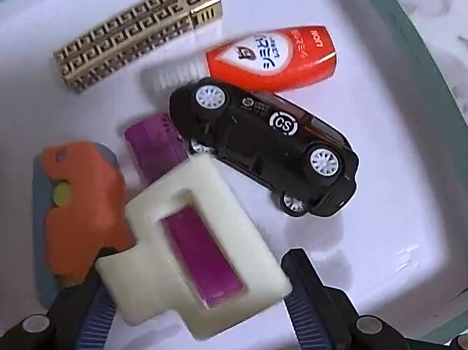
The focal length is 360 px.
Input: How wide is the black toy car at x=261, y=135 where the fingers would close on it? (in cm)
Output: 3.2
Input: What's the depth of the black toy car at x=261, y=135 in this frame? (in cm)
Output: 11.9
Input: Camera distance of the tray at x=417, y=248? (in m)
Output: 0.130
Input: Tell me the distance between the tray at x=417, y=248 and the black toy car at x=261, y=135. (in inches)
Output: 3.4
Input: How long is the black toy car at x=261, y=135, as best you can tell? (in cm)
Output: 7.0
